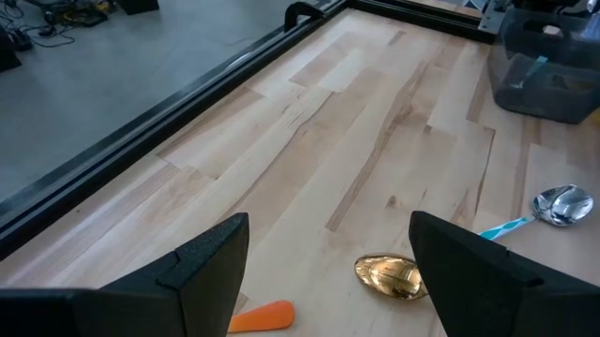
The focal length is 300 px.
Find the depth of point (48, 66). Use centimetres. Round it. Roughly 219 cm.
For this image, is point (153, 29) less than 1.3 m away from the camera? No.
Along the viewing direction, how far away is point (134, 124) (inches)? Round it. Roughly 71 in.
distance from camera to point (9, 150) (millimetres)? Roughly 1645 mm.
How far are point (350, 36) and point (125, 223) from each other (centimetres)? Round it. Roughly 51 cm.
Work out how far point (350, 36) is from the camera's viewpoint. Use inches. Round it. Roughly 24 in.
